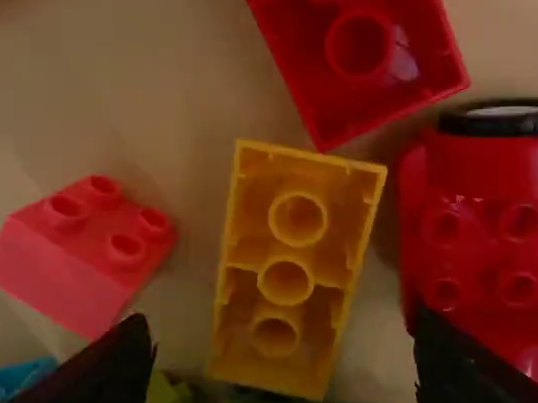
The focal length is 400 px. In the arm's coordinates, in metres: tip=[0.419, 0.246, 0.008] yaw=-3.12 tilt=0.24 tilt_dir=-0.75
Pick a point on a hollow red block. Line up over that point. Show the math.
Hollow red block: at (359, 39)
Where the gripper would land: (284, 330)
Error right in the image ≈ 0.014 m
Error up in the image ≈ 0.066 m
Image right, in the arm's axes = (cos(yaw), sin(yaw)) = (cos(-3.12), sin(-3.12)) = (-1.000, -0.022)
Image up, in the arm's axes = (-sin(yaw), cos(yaw)) = (0.022, -1.000)
Move = error right · image right + error up · image up = 0.014 · (-1.000, -0.022) + 0.066 · (0.022, -1.000) = (-0.013, -0.066) m
Target = tip + move = (0.419, 0.246) + (-0.013, -0.066) = (0.406, 0.180) m
Length of the move = √((-0.013)² + (-0.066)²) = 0.067 m
Lined up before the move (within 0.02 m)? 0.067 ≥ 0.02, so no
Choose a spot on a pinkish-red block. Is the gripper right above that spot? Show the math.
Pinkish-red block: at (82, 252)
Where the gripper would land: (284, 330)
Error right in the image ≈ -0.045 m
Error up in the image ≈ 0.022 m
Image right, in the arm's axes = (cos(yaw), sin(yaw)) = (cos(-3.12), sin(-3.12)) = (-1.000, -0.022)
Image up, in the arm's axes = (-sin(yaw), cos(yaw)) = (0.022, -1.000)
Move = error right · image right + error up · image up = -0.045 · (-1.000, -0.022) + 0.022 · (0.022, -1.000) = (0.045, -0.021) m
Target = tip + move = (0.419, 0.246) + (0.045, -0.021) = (0.464, 0.225) m
Length of the move = √(0.045² + (-0.021)²) = 0.050 m
Lined up (within 0.02 m)? 0.050 ≥ 0.02, so no
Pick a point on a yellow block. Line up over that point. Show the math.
Yellow block: at (298, 221)
Where the gripper would land: (284, 330)
Error right in the image ≈ 0.003 m
Error up in the image ≈ 0.027 m
Image right, in the arm's axes = (cos(yaw), sin(yaw)) = (cos(-3.12), sin(-3.12)) = (-1.000, -0.022)
Image up, in the arm's axes = (-sin(yaw), cos(yaw)) = (0.022, -1.000)
Move = error right · image right + error up · image up = 0.003 · (-1.000, -0.022) + 0.027 · (0.022, -1.000) = (-0.002, -0.027) m
Target = tip + move = (0.419, 0.246) + (-0.002, -0.027) = (0.417, 0.219) m
Length of the move = √((-0.002)² + (-0.027)²) = 0.027 m
Lined up before the move (within 0.02 m)? 0.027 ≥ 0.02, so no
